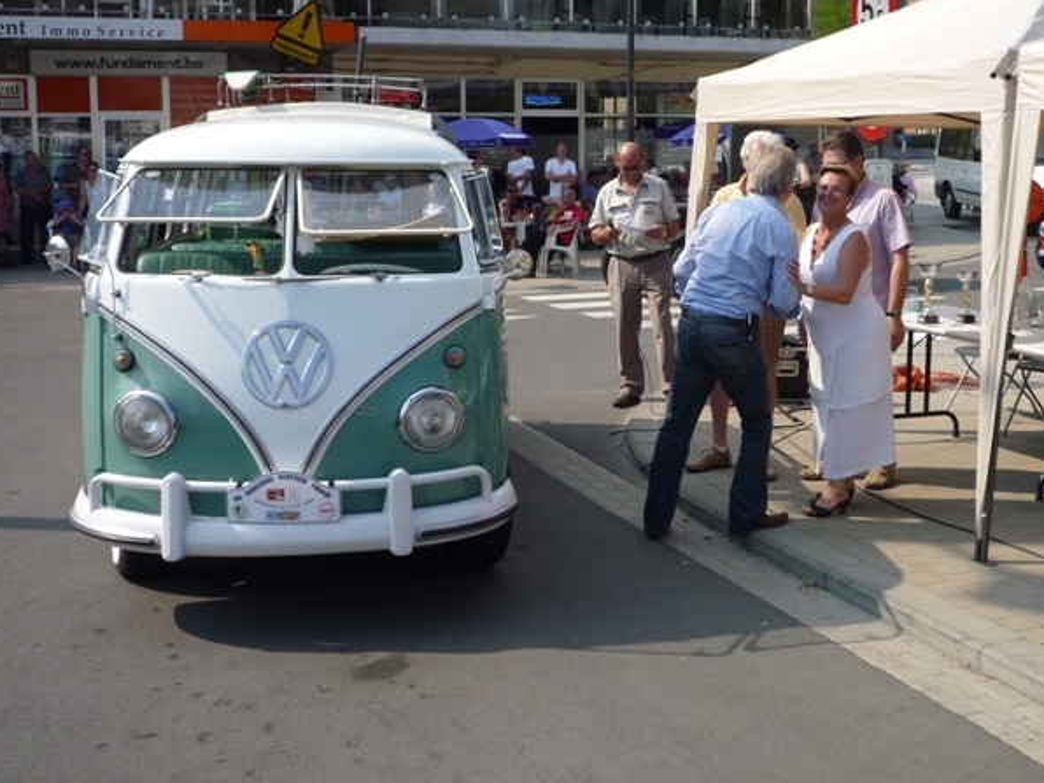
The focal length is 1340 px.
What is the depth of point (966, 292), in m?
8.957
